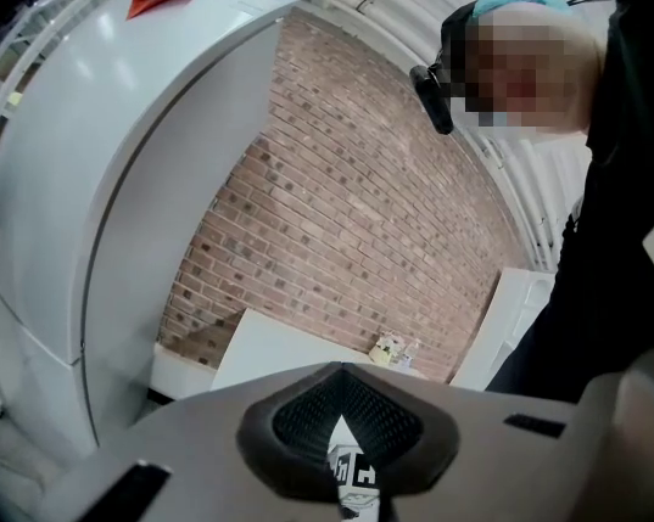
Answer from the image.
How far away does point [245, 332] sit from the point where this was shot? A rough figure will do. 59cm
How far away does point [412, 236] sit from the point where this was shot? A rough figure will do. 104cm
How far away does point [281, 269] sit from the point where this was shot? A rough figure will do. 84cm
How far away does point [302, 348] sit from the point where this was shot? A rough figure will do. 70cm
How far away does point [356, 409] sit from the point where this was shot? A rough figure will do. 8cm
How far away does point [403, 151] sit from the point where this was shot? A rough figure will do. 97cm
